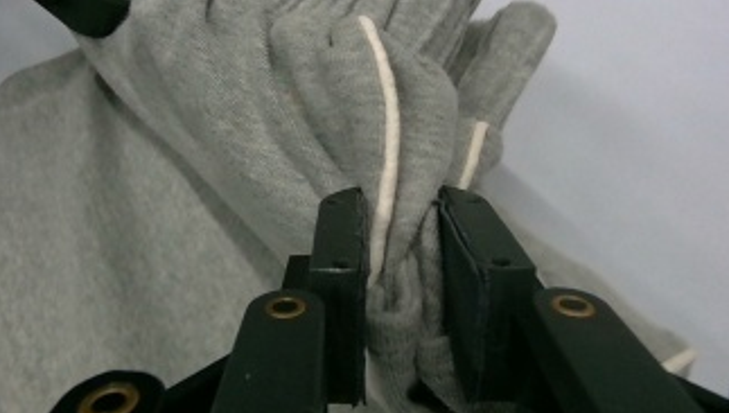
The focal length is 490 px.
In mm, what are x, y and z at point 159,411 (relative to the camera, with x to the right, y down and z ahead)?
(-23, 23, 55)

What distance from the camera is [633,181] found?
0.181m

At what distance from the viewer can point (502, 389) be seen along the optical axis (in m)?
0.077

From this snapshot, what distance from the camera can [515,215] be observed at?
0.178m

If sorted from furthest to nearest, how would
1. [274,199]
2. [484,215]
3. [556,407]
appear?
[274,199] > [484,215] > [556,407]

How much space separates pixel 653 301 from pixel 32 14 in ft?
1.013

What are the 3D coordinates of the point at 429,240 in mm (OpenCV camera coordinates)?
(13, 7, 98)

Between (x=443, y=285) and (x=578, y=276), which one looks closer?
(x=443, y=285)

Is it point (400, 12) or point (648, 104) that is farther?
point (648, 104)

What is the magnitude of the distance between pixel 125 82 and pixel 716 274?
0.214 m

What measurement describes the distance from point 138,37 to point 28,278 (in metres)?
0.100

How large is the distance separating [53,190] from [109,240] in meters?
0.038

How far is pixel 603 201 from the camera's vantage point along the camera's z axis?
0.585 ft

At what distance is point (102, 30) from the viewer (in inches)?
6.73

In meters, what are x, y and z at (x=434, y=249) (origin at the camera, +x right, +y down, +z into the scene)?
(0.014, 0.008, 0.097)

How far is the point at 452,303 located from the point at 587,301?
0.024 meters

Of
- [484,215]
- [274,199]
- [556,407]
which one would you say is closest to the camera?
[556,407]

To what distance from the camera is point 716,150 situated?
0.184 m

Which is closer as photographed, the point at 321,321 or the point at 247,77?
the point at 321,321

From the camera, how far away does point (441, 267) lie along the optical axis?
0.314ft

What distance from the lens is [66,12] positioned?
168 mm

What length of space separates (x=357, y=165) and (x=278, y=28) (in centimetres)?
5.4

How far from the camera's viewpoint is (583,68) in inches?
8.12
